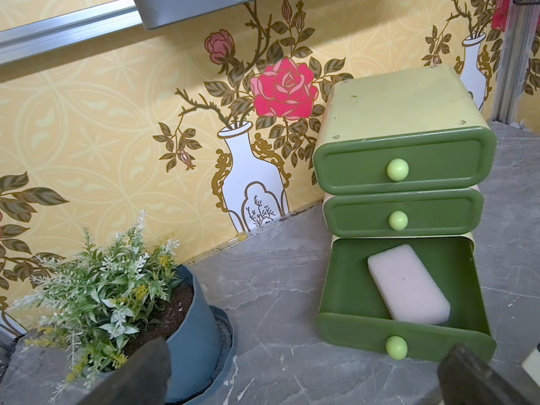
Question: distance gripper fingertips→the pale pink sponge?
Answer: 28.7 cm.

